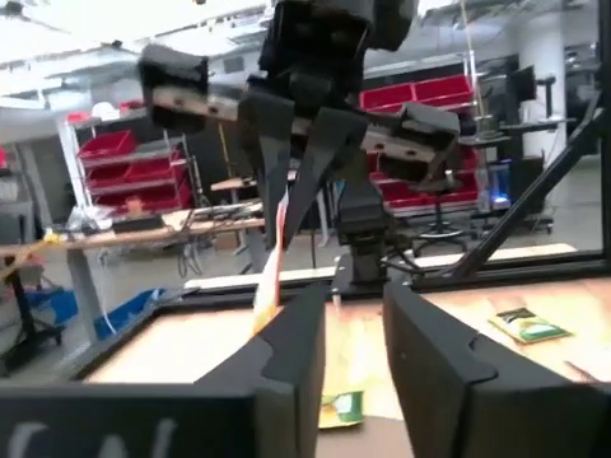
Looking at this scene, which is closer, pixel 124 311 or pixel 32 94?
pixel 124 311

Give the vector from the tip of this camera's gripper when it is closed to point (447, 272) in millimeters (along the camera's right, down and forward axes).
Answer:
(205, 48, 518)

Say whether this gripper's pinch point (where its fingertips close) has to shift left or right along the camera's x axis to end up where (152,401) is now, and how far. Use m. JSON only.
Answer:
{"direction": "left", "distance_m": 0.027}

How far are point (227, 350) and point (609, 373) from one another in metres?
0.427

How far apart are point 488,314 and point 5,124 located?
5881 millimetres

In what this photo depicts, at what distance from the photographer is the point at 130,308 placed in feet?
9.148

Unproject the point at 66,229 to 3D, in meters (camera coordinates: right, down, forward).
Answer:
(-1.342, 0.004, 2.353)

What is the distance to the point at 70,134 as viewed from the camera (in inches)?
194.79

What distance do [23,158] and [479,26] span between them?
209.45 inches

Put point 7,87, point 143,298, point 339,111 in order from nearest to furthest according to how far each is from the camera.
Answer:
point 339,111, point 143,298, point 7,87

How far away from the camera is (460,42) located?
13.899ft

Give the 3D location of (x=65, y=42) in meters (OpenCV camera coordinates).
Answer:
(-2.600, -2.023, 4.537)

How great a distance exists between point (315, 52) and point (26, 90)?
5894 mm

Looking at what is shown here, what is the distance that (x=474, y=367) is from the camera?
0.061 m

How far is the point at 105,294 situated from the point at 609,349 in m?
3.536

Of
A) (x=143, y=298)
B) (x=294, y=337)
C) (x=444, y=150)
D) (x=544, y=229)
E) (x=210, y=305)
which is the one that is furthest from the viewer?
(x=544, y=229)

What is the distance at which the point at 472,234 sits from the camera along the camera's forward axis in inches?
138.46

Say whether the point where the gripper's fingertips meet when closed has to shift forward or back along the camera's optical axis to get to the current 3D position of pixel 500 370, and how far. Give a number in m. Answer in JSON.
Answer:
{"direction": "back", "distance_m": 0.049}

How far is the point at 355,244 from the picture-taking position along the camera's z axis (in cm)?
64.2

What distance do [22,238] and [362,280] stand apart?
2267 millimetres

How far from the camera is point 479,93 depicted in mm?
3817

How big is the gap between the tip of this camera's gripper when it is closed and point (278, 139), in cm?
13.3

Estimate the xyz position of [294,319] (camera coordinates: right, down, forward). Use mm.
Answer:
(-2, 18, 82)

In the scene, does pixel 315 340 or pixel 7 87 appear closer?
pixel 315 340

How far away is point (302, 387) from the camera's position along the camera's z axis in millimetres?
64

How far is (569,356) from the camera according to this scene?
1.334 ft
